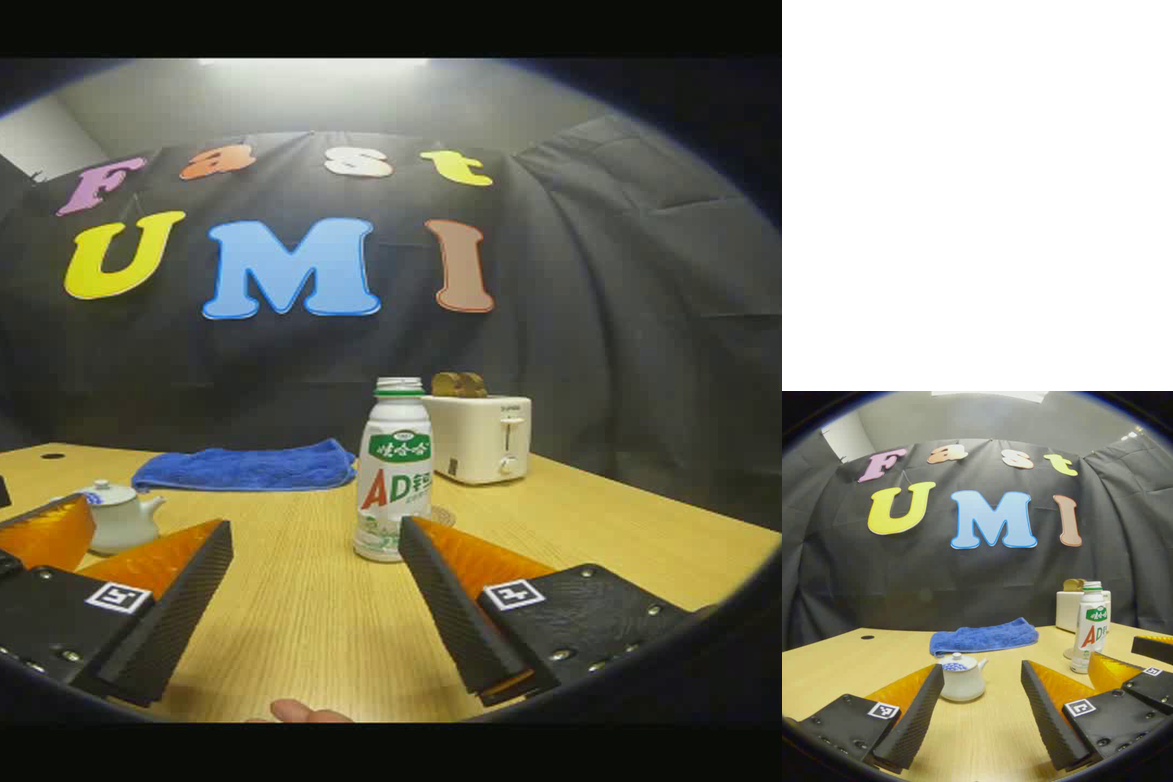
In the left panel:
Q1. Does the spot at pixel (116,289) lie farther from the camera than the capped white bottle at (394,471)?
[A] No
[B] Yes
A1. B

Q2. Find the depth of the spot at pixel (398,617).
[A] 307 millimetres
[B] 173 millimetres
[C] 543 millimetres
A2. B

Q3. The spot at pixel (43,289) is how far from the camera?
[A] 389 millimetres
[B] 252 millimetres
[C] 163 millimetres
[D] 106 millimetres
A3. A

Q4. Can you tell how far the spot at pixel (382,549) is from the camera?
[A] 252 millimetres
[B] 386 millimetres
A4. A

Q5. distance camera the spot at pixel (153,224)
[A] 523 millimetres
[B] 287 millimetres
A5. A

